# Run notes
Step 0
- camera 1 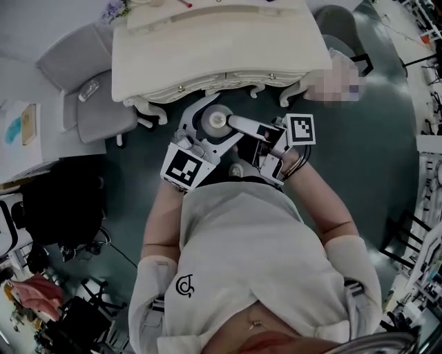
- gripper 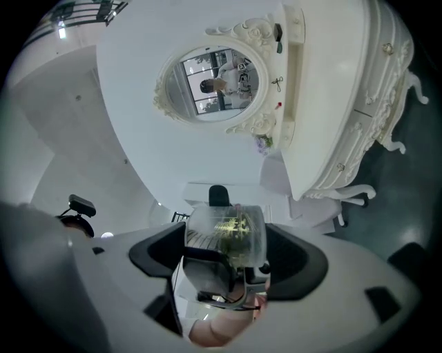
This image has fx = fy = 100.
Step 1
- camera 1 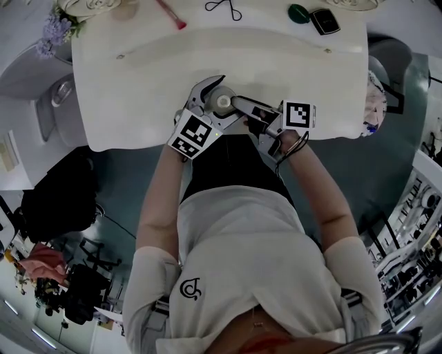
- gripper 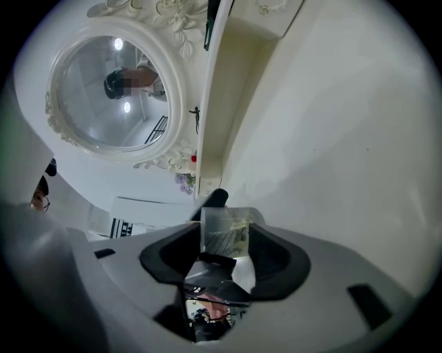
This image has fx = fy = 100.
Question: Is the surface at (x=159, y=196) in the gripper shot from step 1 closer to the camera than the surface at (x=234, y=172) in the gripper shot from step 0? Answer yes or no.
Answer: Yes

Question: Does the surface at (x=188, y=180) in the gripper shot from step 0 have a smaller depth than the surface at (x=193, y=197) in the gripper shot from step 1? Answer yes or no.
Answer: No

